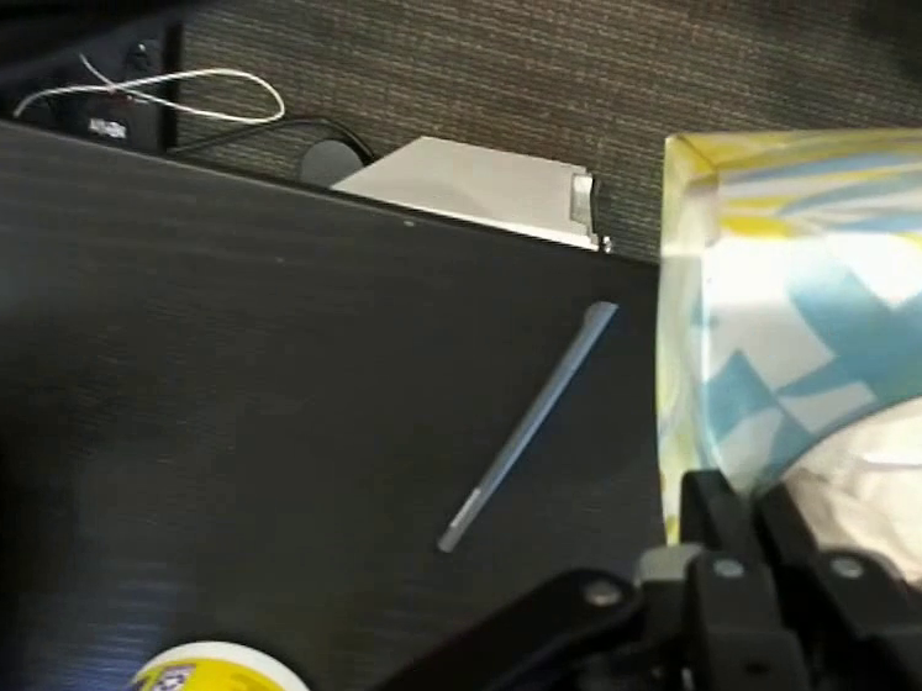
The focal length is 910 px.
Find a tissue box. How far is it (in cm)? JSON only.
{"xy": [892, 290], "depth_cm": 14.8}
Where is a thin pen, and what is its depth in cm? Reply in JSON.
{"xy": [528, 426], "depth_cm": 43.4}
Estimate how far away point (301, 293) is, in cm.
40.9
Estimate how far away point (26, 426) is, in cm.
43.6
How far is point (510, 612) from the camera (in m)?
0.117
